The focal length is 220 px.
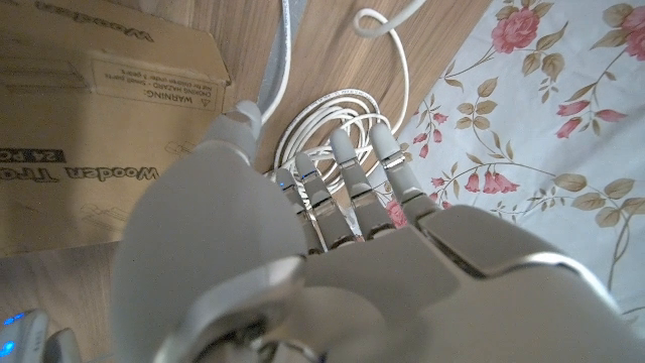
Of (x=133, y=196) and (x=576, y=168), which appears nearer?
(x=133, y=196)

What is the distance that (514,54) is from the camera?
286mm

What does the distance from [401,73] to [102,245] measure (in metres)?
0.42

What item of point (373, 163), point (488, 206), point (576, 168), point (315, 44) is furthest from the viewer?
point (373, 163)

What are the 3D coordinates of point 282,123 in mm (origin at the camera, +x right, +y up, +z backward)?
(-42, 70, -268)

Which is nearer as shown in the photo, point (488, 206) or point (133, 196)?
point (133, 196)

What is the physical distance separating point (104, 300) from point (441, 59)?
1.898 feet

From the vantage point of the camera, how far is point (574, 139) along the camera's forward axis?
24.8 cm

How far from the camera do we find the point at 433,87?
365mm

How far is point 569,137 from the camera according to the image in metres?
0.25

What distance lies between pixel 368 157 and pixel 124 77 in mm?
348

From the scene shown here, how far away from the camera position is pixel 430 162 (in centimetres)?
37.4

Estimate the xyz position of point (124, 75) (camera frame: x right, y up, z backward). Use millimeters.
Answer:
(-101, 54, -117)

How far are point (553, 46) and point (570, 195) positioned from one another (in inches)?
6.19

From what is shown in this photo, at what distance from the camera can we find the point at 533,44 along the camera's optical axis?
27.1 cm

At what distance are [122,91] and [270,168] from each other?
0.19 metres

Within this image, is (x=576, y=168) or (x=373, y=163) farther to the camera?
(x=373, y=163)

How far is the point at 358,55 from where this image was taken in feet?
0.84

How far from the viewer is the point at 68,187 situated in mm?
139

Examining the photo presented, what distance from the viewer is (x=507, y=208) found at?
29.6 cm

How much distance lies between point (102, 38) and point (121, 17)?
0.113 feet

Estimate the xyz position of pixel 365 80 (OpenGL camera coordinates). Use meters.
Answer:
(0.061, 0.125, -0.285)

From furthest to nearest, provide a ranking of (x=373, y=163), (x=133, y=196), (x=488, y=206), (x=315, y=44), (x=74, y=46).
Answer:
(x=373, y=163) > (x=488, y=206) > (x=315, y=44) > (x=133, y=196) > (x=74, y=46)
